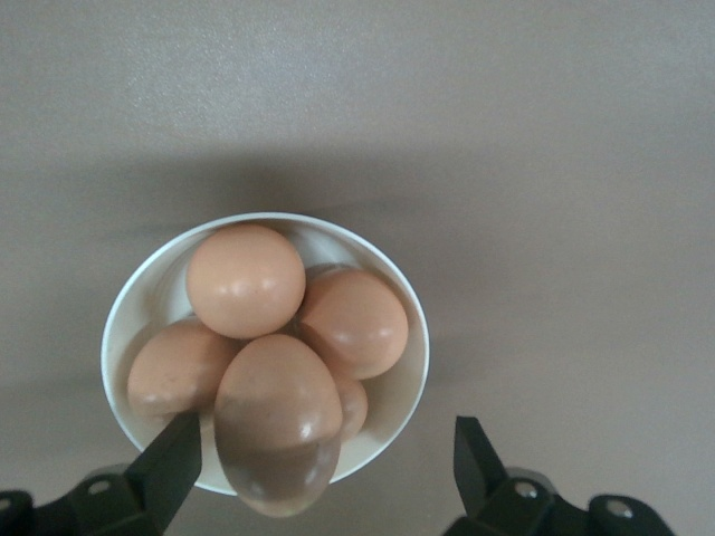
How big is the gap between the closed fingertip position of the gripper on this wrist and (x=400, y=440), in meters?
0.085

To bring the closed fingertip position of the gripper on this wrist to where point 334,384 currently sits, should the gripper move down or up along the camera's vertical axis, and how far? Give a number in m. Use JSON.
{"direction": "up", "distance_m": 0.019}

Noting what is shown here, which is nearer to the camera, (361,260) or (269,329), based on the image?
(269,329)

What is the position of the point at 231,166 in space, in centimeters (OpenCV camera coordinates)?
(-5.3, -4.3, 17.9)

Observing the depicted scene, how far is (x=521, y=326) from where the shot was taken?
22.6 centimetres

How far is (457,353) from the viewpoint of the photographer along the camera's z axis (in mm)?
224

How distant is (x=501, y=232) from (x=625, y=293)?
84mm

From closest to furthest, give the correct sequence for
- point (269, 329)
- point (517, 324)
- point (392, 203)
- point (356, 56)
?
point (269, 329) < point (356, 56) < point (392, 203) < point (517, 324)

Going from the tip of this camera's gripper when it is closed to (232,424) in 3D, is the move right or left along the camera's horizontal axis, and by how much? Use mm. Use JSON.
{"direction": "left", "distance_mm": 29}

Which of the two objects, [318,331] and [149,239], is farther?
[149,239]

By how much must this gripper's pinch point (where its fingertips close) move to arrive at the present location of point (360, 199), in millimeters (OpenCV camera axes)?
(11, -91, 28)

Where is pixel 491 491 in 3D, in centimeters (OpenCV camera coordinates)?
(3.4, 5.8, 11.2)

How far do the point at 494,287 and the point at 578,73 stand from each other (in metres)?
0.104

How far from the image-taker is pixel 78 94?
16.2cm

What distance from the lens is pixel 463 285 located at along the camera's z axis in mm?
213

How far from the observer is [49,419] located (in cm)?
19.8

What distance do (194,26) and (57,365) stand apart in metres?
0.156

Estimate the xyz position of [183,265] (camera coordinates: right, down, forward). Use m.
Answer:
(-0.067, -0.002, 0.164)

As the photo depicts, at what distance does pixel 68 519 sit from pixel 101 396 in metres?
0.116

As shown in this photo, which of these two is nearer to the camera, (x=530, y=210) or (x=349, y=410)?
(x=349, y=410)

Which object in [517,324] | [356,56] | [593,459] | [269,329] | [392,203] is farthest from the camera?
[593,459]

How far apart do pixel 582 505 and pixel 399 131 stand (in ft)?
0.854

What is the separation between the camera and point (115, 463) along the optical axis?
0.687ft

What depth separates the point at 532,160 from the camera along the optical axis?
0.200m

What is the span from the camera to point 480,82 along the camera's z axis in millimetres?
185

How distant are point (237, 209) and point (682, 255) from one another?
0.230 meters

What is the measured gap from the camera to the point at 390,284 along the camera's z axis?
0.169 metres
